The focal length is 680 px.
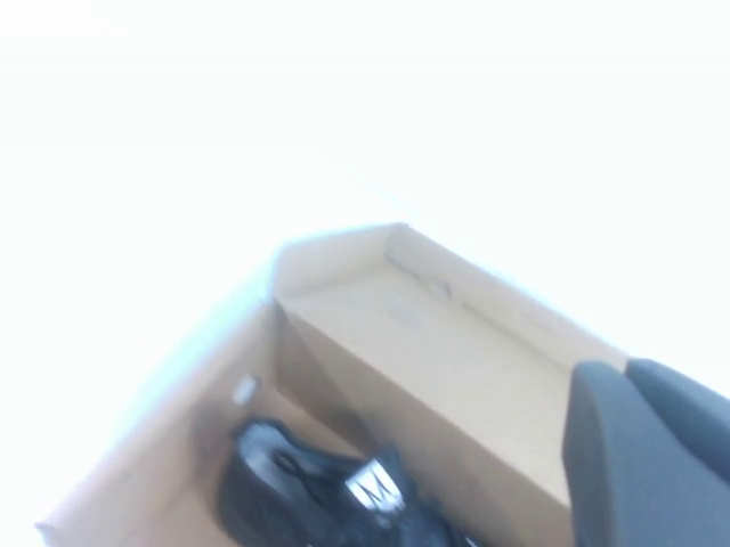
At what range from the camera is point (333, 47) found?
2.273 ft

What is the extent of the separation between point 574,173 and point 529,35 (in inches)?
4.61

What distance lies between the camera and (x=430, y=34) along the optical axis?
1.986 ft

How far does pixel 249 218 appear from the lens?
743 mm

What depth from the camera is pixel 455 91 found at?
0.62 m

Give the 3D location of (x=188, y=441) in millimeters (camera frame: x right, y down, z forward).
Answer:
(-116, 112, 481)

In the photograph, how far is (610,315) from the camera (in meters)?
0.62

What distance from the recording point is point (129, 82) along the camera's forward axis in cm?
85.5

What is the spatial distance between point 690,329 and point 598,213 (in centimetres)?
12.1

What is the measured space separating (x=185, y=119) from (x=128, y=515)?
0.52m

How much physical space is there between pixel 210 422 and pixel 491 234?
329 millimetres

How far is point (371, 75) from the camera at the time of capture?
0.68 meters

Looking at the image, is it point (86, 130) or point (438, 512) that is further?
point (86, 130)

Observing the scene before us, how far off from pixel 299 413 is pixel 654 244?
1.041ft

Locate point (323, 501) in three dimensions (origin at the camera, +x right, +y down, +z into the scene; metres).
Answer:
(-0.021, 0.146, 0.455)

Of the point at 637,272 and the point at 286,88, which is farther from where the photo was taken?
the point at 286,88

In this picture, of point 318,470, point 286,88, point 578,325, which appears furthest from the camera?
point 286,88

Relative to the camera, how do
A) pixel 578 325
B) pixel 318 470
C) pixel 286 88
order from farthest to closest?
pixel 286 88 > pixel 578 325 > pixel 318 470

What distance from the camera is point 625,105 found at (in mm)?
518

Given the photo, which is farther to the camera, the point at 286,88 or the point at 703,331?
the point at 286,88

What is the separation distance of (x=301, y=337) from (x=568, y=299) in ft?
0.89

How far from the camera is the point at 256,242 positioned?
28.47 inches

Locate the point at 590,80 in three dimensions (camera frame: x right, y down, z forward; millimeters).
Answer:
(179, -153, 526)
